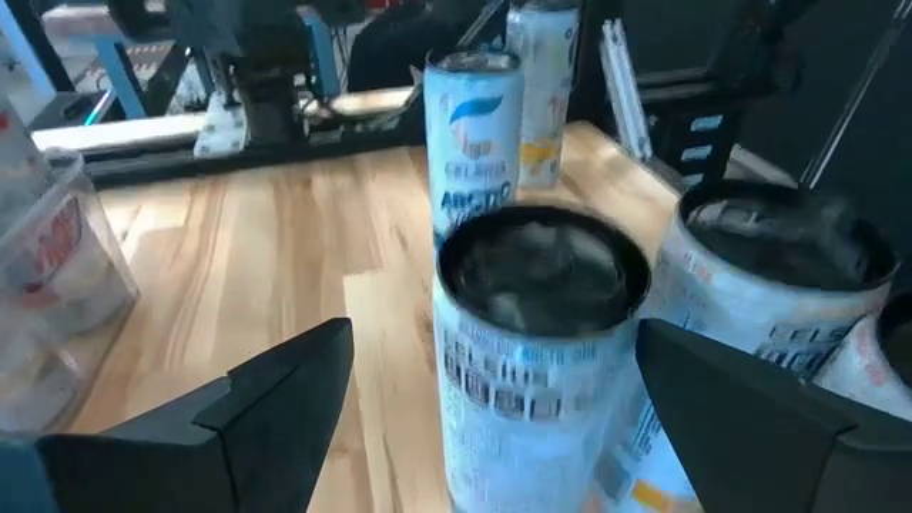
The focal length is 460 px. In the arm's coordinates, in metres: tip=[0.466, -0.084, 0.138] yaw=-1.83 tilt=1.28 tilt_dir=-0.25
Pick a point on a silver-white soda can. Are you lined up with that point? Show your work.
Silver-white soda can: at (865, 372)
Where the gripper would land if lowered vertically: (502, 341)
Gap right in the picture ≈ 0.073 m
Gap up in the picture ≈ -0.016 m
Picture right, in the arm's axes = (cos(yaw), sin(yaw)) = (cos(-1.83), sin(-1.83)) = (-0.256, -0.967)
Picture up, in the arm's axes = (-sin(yaw), cos(yaw)) = (0.967, -0.256)
Move = gap right · picture right + gap up · picture up = 0.073 · (-0.256, -0.967) + (-0.016) · (0.967, -0.256) = (-0.034, -0.066) m
New position = tip + move = (0.466, -0.084) + (-0.034, -0.066) = (0.432, -0.150) m
Length of the move = √((-0.034)² + (-0.066)²) = 0.074 m
Lined up (within 0.02 m)? 0.074 ≥ 0.02, so no
